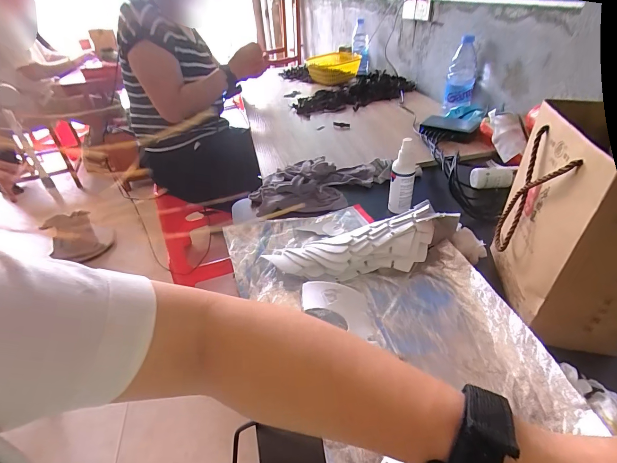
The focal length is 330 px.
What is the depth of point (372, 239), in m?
0.451
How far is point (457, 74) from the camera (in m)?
0.887
